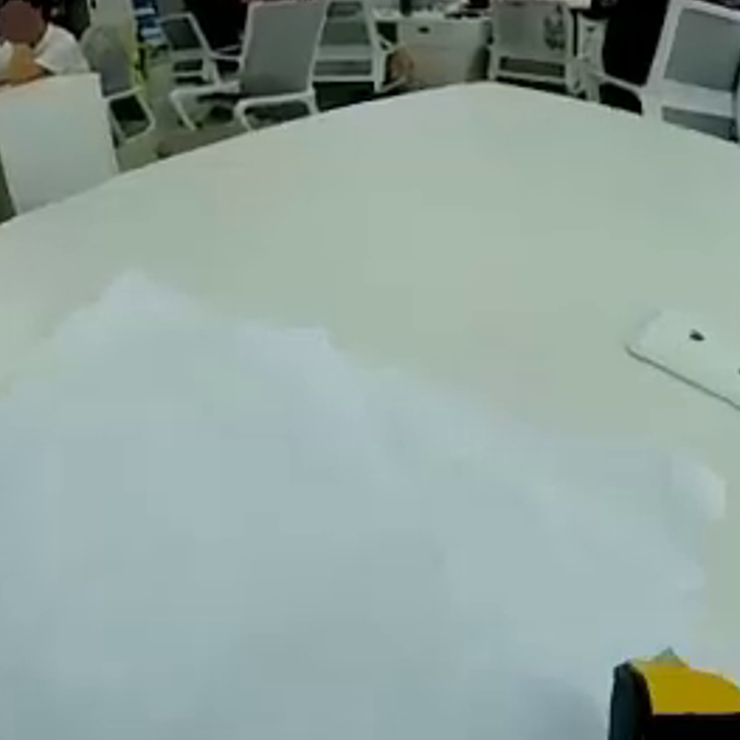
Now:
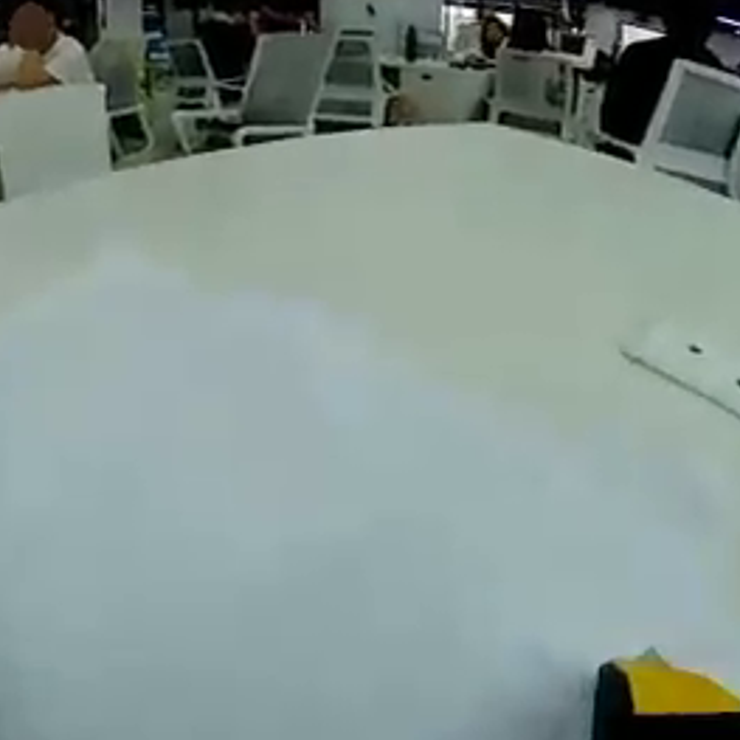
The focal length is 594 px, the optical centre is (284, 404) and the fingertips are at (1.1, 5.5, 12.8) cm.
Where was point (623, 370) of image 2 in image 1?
[625, 364]
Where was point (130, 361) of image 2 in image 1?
[141, 402]
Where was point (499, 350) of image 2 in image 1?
[500, 357]
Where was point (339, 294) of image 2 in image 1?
[341, 305]
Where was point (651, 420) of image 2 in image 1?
[651, 418]
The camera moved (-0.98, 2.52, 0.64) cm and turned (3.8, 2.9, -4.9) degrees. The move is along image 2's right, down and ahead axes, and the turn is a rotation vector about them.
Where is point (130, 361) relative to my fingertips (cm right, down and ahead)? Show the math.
In image 1: (141, 402)
Lens distortion: small
With the camera's turn undone = (141, 402) rotated by (-3.8, -2.9, 4.9) degrees = (108, 428)
Disparity in y = 428 - 361 = 67 px
Pixels from centre = 428 - 404 = 24 px
Depth = (focal length × move down - pixels from centre × move ahead) / disparity = (594 × 2.52 - 24 × 0.64) / 67 = (1496.88 - 15.36) / 67 = 1481.52 / 67 = 22.1 cm
Right of the camera ≈ -5.9 cm
Down from the camera ≈ -1.6 cm
From the fingertips = (right, down, depth) - fingertips = (-5.9, -1.6, 22.1) - (1.1, 5.5, 12.8) = (-7.0, -7.1, 9.3) cm
Would closing now pinch that exact spot? no
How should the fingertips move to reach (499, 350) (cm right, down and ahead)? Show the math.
In image 1: (500, 357)
Lens distortion: small
With the camera's turn undone = (500, 357) rotated by (-3.8, -2.9, 4.9) degrees = (468, 414)
Disparity in y = 414 - 350 = 64 px
Pixels from centre = 414 - 404 = 10 px
Depth = (focal length × move down - pixels from centre × move ahead) / disparity = (594 × 2.52 - 10 × 0.64) / 64 = (1496.88 - 6.4) / 64 = 1490.48 / 64 = 23.3 cm
Right of the camera ≈ 8.9 cm
Down from the camera ≈ -2.2 cm
From the fingertips = (right, down, depth) - fingertips = (8.9, -2.2, 23.3) - (1.1, 5.5, 12.8) = (7.8, -7.7, 10.5) cm
Would closing now pinch that exact spot? no
